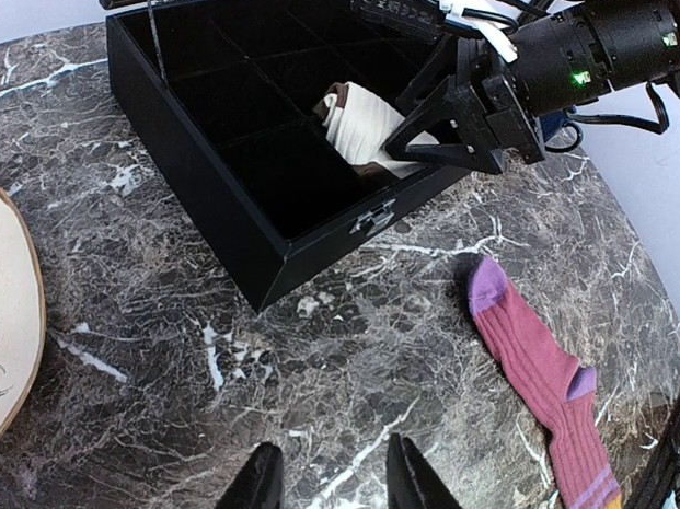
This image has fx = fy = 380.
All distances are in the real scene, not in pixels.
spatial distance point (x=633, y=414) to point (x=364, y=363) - 35.3 cm.
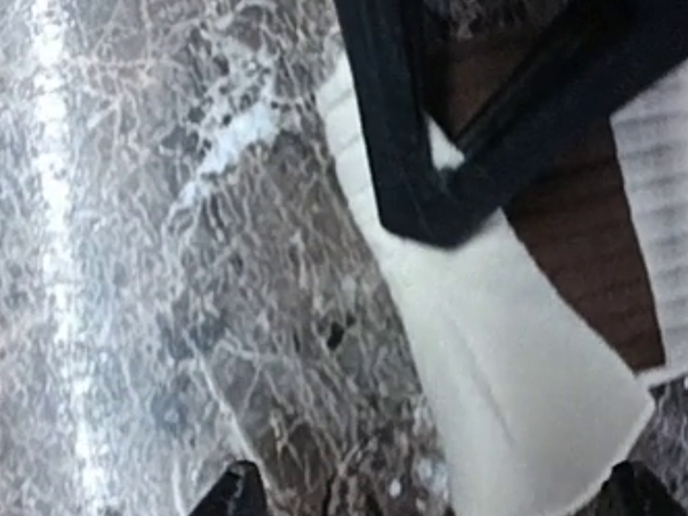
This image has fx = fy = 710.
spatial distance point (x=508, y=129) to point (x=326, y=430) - 7.3 cm.
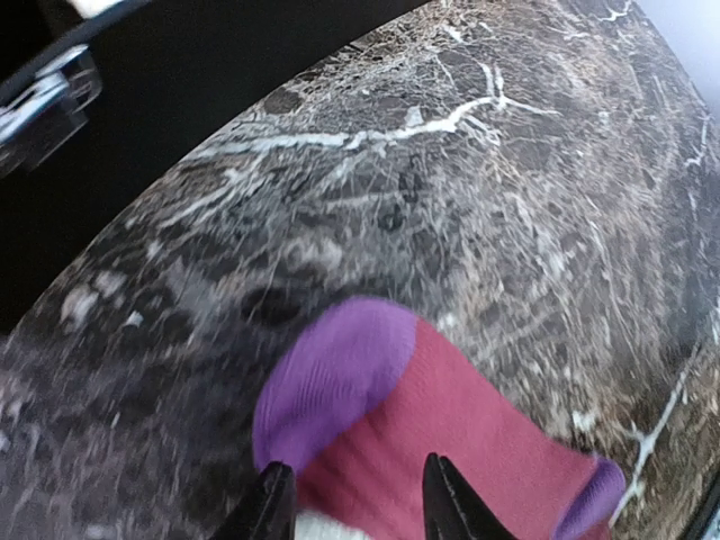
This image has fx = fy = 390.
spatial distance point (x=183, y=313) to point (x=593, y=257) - 19.4 cm.
